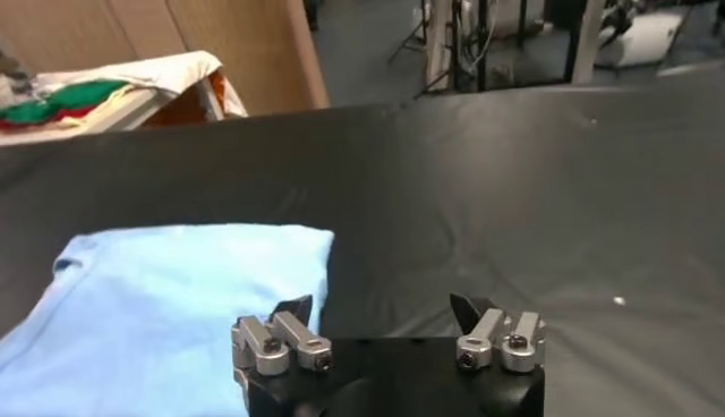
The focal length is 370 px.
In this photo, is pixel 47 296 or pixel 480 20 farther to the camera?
pixel 480 20

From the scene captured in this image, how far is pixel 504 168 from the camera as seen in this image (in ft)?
1.288

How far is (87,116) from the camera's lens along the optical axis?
84.5 centimetres

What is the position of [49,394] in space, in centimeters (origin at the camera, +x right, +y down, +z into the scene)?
(-23.2, 13.2, 27.2)

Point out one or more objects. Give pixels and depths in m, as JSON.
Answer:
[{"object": "T-shirt", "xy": [170, 295], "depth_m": 0.318}]

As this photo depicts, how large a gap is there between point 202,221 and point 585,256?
395 millimetres

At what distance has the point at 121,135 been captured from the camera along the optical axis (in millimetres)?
719

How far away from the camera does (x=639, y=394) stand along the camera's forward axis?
0.210 m

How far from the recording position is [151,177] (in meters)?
0.557

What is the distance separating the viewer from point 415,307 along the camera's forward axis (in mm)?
288

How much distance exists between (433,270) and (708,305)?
182mm

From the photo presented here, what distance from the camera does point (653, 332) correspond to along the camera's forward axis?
0.235 m

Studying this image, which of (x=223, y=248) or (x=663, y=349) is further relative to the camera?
(x=223, y=248)

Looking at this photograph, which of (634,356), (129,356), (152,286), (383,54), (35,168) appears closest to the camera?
(634,356)

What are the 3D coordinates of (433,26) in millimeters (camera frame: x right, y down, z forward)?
(443, -1216, 2397)

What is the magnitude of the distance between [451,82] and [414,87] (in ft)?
0.957

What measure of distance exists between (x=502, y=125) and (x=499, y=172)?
3.83 inches

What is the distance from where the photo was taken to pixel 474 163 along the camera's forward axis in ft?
1.341
